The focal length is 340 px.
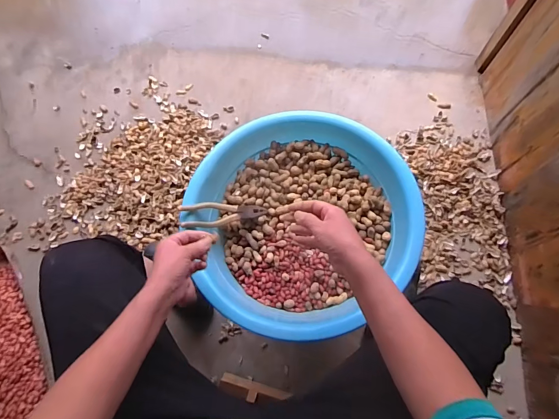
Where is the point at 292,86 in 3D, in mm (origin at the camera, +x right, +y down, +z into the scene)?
(46, -426, 1186)

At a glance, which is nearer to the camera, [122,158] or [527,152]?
[527,152]

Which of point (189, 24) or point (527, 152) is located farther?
point (189, 24)

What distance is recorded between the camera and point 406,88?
115.7cm

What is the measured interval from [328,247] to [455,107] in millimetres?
941

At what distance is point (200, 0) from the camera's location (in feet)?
4.381

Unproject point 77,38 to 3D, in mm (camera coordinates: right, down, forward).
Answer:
(-740, -626, 1259)

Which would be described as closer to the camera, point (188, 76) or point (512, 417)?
point (512, 417)

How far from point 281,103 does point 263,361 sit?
0.809 metres

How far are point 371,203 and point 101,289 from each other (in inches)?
20.15

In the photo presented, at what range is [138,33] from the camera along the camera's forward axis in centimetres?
126.1

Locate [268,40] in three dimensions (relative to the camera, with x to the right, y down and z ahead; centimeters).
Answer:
(-4.2, -61.7, 124.7)

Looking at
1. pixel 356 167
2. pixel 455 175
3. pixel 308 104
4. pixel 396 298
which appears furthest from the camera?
pixel 308 104

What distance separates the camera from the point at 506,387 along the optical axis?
2.778 feet

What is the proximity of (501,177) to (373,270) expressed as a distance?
2.679 ft

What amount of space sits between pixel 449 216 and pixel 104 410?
934 mm

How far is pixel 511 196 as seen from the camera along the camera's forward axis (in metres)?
0.957

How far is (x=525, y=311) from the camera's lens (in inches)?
33.34

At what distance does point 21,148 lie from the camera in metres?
1.111

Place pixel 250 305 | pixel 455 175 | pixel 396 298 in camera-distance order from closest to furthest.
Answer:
pixel 396 298 < pixel 250 305 < pixel 455 175

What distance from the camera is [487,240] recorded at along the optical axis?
955mm

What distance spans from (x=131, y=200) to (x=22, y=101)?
0.562 metres

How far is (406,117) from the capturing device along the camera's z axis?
111.9cm
